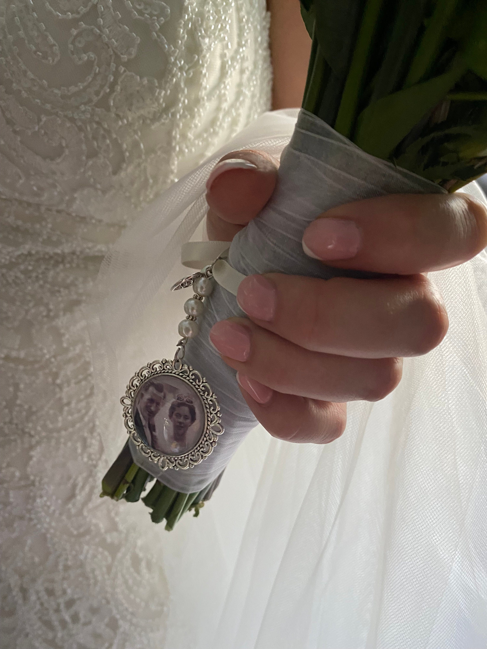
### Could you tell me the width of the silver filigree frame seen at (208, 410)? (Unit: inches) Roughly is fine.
1

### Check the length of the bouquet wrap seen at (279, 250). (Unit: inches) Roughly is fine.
4

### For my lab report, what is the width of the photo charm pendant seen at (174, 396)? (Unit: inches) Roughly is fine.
1

